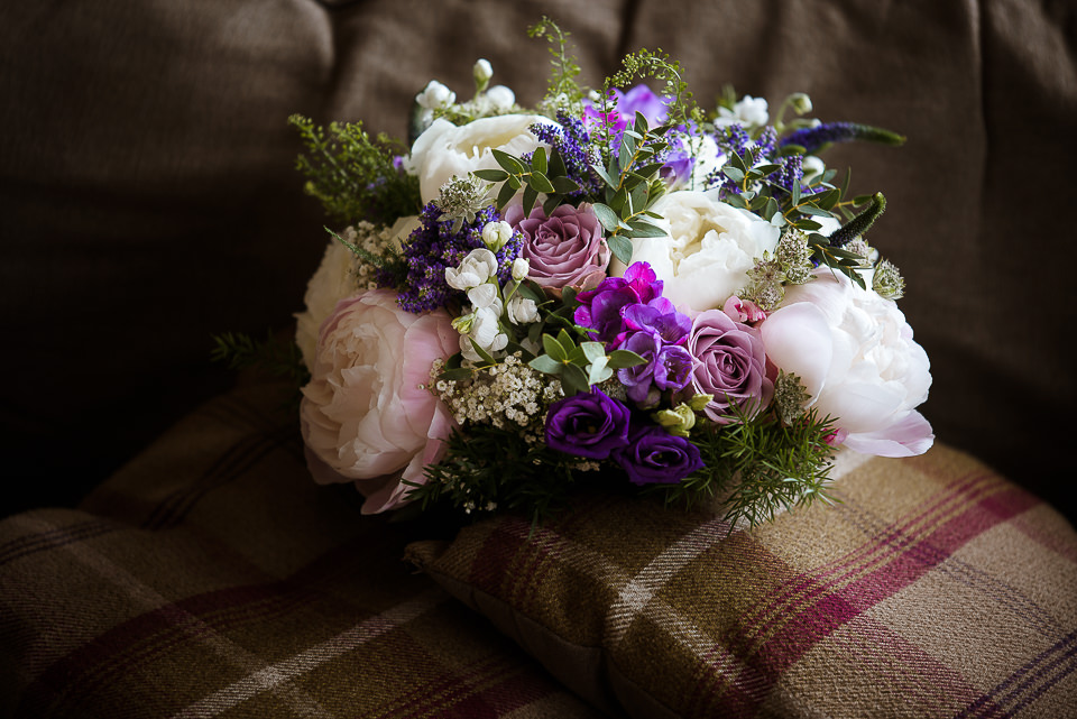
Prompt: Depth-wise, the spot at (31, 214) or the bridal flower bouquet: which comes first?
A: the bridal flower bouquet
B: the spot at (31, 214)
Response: A

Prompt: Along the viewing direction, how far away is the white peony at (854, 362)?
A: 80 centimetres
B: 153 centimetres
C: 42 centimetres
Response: C

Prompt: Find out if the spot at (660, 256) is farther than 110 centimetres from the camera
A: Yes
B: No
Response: B

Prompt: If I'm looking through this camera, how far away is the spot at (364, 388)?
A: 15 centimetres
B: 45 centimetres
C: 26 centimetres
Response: B

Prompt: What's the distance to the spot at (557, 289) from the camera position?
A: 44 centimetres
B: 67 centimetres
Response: A

